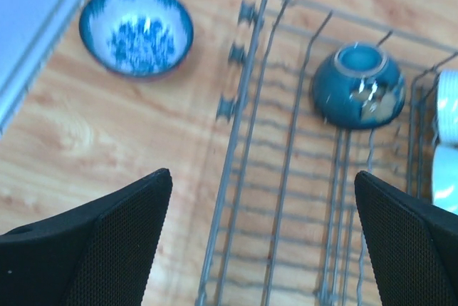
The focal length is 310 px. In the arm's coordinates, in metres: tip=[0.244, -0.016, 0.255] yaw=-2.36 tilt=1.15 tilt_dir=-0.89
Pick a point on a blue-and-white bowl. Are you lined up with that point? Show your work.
Blue-and-white bowl: pixel (134, 20)
Going straight down, the gripper lands at: (220, 202)
Offset right in the image: about -0.120 m
Offset up in the image: about 0.213 m
Image right, in the arm's axes = (cos(yaw), sin(yaw)) = (cos(-2.36), sin(-2.36)) = (-0.710, -0.704)
Image up, in the arm's axes = (-sin(yaw), cos(yaw)) = (0.704, -0.710)
Move = offset right * image right + offset up * image up = -0.120 * (-0.710, -0.704) + 0.213 * (0.704, -0.710) = (0.235, -0.067) m
New position = tip + move = (0.244, -0.016) + (0.235, -0.067) = (0.479, -0.083) m
Length of the move = sqrt(0.235^2 + (-0.067)^2) = 0.244 m
Lined up (within 0.02 m)? 0.244 >= 0.02, so no
